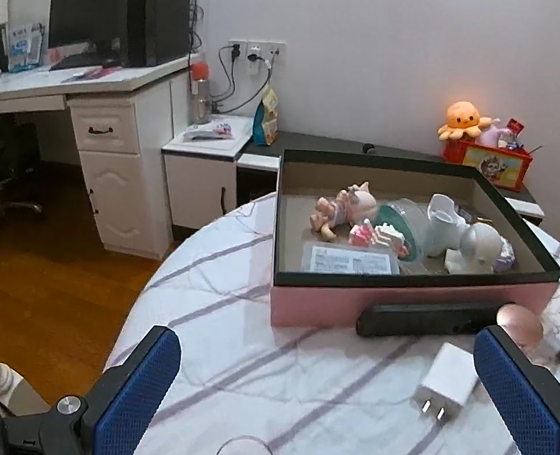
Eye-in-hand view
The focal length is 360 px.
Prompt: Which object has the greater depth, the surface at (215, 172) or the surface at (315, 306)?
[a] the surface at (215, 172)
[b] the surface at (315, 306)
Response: a

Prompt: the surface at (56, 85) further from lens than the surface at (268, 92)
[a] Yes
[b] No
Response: b

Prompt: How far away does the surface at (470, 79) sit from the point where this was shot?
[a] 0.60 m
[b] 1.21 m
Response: b

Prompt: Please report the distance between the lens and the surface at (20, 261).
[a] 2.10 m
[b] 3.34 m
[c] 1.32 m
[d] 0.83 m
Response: c

